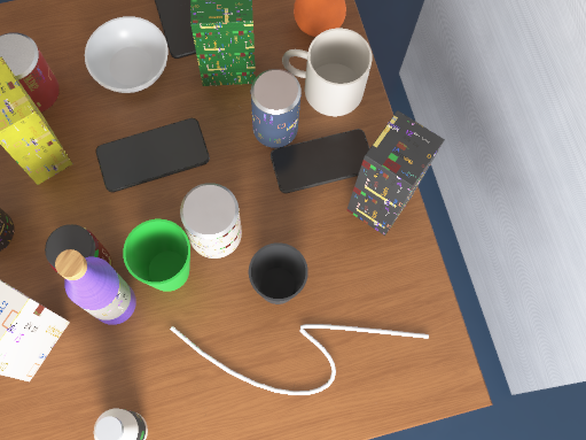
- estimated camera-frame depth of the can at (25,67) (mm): 963
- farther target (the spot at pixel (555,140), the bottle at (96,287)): spot at pixel (555,140)
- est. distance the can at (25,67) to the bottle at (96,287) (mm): 341
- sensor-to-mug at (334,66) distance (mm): 1094
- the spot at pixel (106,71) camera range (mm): 1076
